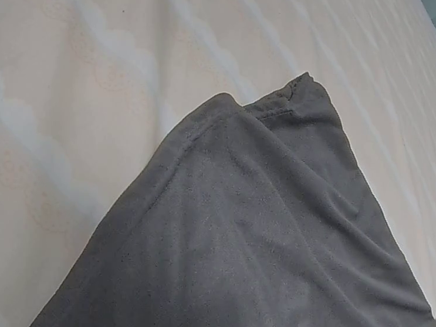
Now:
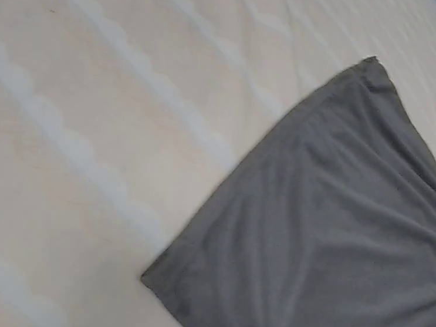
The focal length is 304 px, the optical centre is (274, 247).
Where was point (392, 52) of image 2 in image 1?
[350, 64]
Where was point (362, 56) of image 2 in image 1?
[294, 75]
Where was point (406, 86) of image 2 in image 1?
[361, 112]
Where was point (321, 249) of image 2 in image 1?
out of view
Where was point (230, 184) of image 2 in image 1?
out of view
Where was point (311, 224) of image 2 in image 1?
out of view
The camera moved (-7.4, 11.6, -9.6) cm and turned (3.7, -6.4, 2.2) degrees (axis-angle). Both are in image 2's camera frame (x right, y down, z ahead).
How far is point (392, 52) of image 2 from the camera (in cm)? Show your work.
Match in image 1: (350, 64)
Lens distortion: too large to triangulate
Estimated depth ~ 43.6 cm
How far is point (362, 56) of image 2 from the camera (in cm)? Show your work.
Match in image 1: (294, 75)
Lens distortion: too large to triangulate
Estimated depth ~ 36.7 cm
